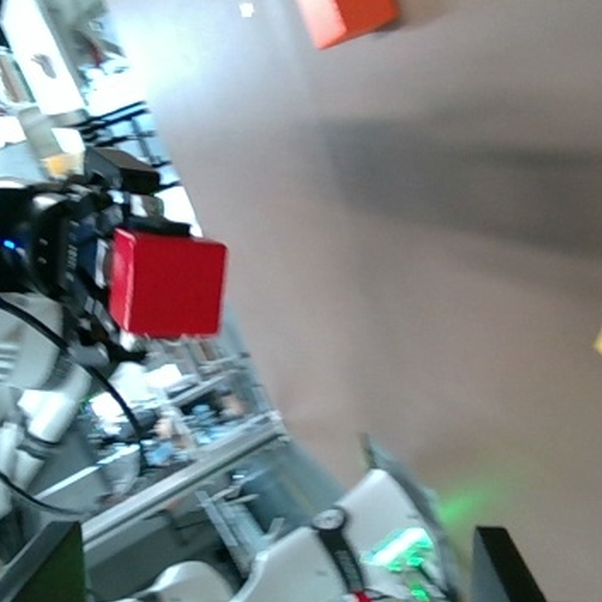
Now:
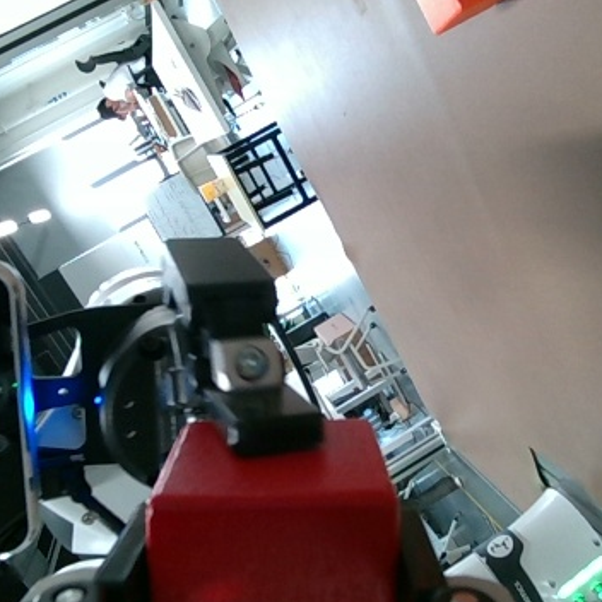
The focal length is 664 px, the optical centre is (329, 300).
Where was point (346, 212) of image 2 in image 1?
[208, 201]
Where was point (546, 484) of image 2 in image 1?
[371, 466]
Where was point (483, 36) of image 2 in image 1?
[357, 58]
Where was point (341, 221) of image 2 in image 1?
[201, 209]
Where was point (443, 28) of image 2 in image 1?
[325, 45]
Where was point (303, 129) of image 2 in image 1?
[174, 113]
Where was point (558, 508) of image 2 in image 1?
[382, 486]
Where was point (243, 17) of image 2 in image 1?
out of view
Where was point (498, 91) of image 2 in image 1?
[366, 107]
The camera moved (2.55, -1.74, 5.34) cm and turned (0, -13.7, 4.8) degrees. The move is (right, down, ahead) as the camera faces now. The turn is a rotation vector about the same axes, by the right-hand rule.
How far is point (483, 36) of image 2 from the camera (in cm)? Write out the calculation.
Match in image 1: (357, 58)
Lens distortion: small
Corrected for the turn = (357, 58) rotated by (0, 13.7, -4.8) degrees = (499, 41)
Parallax in x = 499 - 483 = 16 px
Pixels from centre = 499 - 329 = 170 px
Depth = (focal length * move right - pixels from centre * move ahead) / parallax = (664 * 2.55 - 170 * 5.34) / 16 = (1693.2 - 907.8) / 16 = 785.4 / 16 = 49.1 cm
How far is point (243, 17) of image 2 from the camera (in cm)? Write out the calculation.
Match in image 1: out of view, so can't triangulate
Depth by eye: about 110.4 cm
